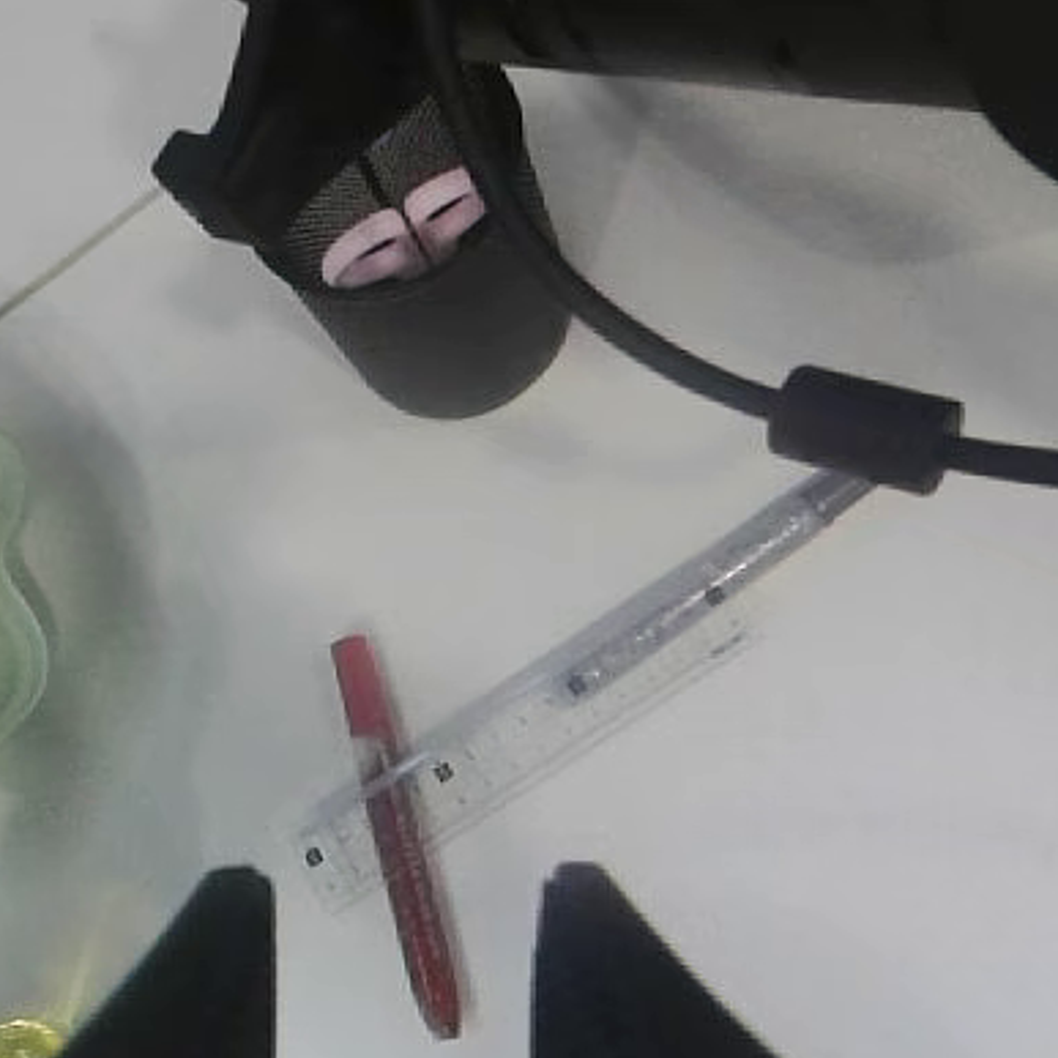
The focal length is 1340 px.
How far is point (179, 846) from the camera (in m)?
0.456
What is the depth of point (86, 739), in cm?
47.4
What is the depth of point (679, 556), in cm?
42.8
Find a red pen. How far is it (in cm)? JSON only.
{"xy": [400, 829], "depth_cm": 42.7}
